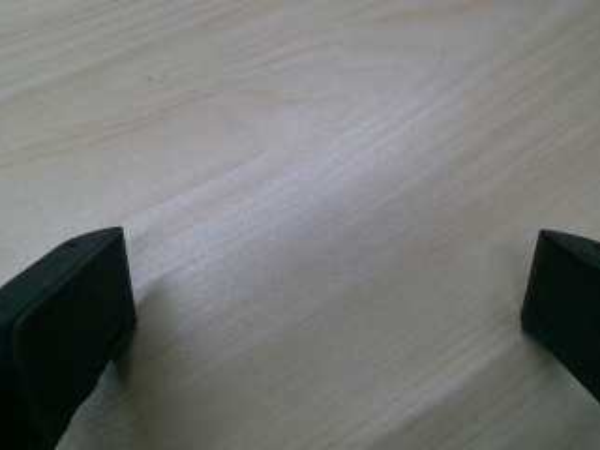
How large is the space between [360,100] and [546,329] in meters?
0.081

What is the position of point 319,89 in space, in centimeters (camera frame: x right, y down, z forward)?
(0.6, -4.3, 12.9)

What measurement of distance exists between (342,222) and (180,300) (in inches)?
1.80

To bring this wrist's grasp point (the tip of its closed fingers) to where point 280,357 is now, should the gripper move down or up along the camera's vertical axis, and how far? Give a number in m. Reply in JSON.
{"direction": "down", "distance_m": 0.023}

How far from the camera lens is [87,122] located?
12.2 centimetres

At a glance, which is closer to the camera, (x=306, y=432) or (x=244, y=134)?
(x=306, y=432)

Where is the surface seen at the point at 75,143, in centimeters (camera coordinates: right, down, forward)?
(-6.6, -2.4, 11.9)

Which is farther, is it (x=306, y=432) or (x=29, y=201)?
(x=29, y=201)

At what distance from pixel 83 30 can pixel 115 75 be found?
0.087 ft

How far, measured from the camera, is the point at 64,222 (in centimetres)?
10.7

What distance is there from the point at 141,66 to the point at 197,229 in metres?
0.064

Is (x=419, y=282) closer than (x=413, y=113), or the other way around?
(x=419, y=282)

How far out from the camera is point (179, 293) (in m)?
0.100

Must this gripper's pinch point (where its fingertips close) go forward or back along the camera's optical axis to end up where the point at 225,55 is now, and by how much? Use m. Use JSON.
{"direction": "forward", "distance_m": 0.021}

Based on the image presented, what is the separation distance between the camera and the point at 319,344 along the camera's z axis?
0.095 metres

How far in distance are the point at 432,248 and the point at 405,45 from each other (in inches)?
2.92

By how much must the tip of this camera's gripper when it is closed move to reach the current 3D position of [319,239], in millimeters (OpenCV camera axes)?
(-2, -4, -7)

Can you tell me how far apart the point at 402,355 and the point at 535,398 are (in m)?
0.030

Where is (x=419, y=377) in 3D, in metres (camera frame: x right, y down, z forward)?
(0.027, 0.034, 0.092)

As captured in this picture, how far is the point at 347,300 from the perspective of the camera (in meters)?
0.099

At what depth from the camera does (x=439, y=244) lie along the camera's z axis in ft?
0.348

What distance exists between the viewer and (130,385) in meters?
0.090

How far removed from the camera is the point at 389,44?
0.138 meters

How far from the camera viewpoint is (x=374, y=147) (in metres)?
0.119

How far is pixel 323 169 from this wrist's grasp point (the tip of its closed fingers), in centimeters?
2.3
